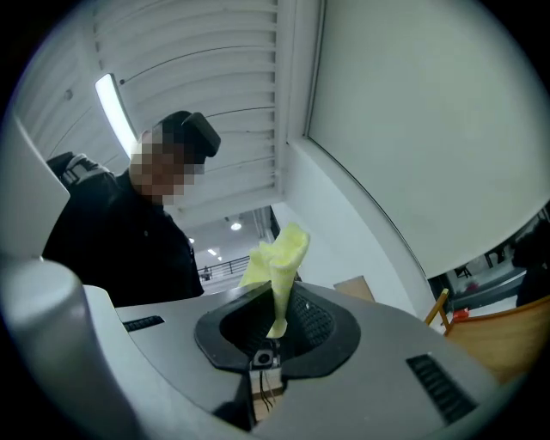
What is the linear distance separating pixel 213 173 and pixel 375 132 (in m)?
1.964

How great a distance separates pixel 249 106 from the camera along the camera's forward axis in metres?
1.235

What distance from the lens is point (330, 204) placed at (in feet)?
3.664

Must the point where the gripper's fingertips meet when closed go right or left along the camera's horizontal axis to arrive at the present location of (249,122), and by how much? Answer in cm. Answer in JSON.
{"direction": "left", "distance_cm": 38.6}

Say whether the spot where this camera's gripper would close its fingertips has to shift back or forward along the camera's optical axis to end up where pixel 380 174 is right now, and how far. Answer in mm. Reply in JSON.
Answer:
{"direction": "forward", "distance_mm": 650}

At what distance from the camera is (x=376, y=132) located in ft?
2.156

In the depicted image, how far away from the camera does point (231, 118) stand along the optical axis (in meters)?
1.277

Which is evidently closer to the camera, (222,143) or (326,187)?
(326,187)

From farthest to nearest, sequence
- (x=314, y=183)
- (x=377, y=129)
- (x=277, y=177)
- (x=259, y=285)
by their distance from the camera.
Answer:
(x=277, y=177), (x=314, y=183), (x=377, y=129), (x=259, y=285)

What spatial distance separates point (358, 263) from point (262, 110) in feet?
6.357

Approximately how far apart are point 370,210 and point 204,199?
2.331 meters

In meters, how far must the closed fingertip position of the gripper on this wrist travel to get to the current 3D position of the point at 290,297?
0.022

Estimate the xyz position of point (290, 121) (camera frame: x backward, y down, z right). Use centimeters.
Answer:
(-129.7, -112.2, 11.5)

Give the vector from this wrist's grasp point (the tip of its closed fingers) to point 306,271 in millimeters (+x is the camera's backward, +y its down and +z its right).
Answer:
(-2248, 961, 492)

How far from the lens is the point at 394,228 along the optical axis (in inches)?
29.28

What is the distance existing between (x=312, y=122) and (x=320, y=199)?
91.4 centimetres

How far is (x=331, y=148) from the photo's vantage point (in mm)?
1152

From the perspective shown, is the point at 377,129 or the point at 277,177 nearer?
the point at 377,129

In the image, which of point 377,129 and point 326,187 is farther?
point 326,187

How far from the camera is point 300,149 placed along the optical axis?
132.3cm

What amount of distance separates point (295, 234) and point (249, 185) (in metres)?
2.250

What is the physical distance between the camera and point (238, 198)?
7.429 ft

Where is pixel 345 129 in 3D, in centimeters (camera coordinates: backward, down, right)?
(-89.9, -74.9, 53.6)

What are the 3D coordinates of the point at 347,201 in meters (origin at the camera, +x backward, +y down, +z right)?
(-0.882, -0.125, 0.484)

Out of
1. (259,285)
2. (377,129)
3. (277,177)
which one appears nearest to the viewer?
(259,285)

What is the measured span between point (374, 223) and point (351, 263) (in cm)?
43.9

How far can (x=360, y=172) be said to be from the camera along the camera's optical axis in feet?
3.016
